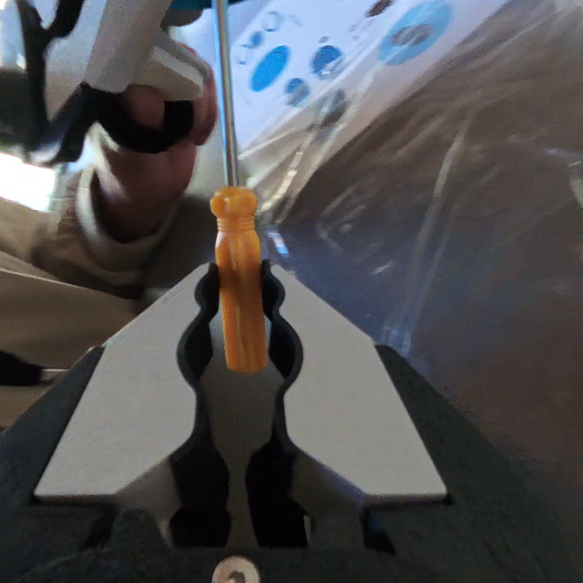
depth of point column 37, row 371: 0.23 m.
point column 452, row 102 vs point column 111, row 420 depth delta: 0.13 m.
shallower of point column 224, row 48 and point column 338, row 402: Point column 338, row 402.
point column 375, row 106 z-depth: 0.23 m.
